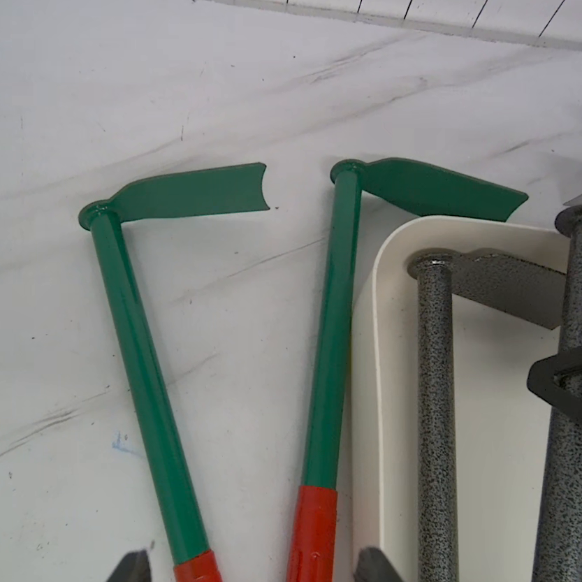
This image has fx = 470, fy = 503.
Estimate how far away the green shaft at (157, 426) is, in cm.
28.8
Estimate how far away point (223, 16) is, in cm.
45.8
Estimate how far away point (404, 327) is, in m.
0.342
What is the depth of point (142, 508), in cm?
28.6
